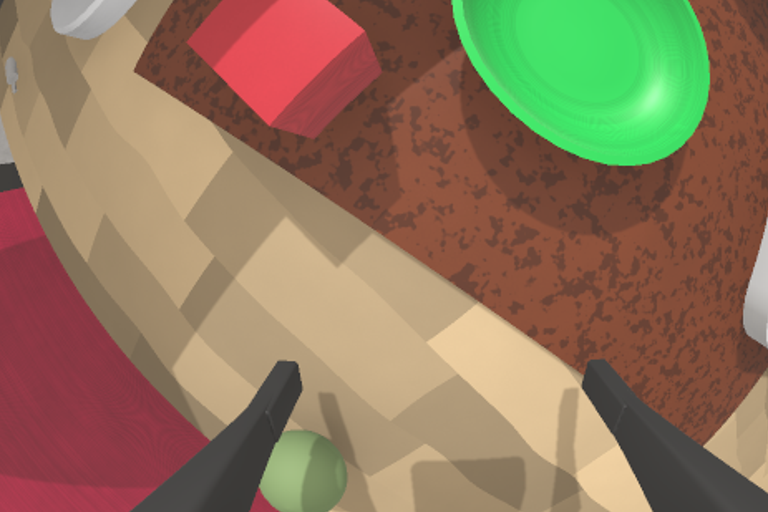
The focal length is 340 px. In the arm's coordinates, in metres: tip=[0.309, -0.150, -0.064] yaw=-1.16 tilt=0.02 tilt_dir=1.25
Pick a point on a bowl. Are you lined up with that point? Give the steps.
Bowl: pixel (588, 53)
Spot straight below the gripper: (443, 347)
Offset right in the picture ≈ 0.050 m
Offset up in the picture ≈ 0.117 m
Picture right, in the arm's axes = (cos(yaw), sin(yaw)) = (cos(-1.16), sin(-1.16)) = (0.399, -0.917)
Picture up, in the arm's axes = (-sin(yaw), cos(yaw)) = (0.917, 0.399)
Move = offset right × picture right + offset up × picture up = 0.050 × (0.399, -0.917) + 0.117 × (0.917, 0.399) = (0.127, 0.001) m
Goal = tip + move = (0.309, -0.150) + (0.127, 0.001) = (0.436, -0.149) m
Length of the move = √(0.127² + 0.001²) = 0.127 m
Lined up (within 0.02 m)? 0.127 ≥ 0.02, so no
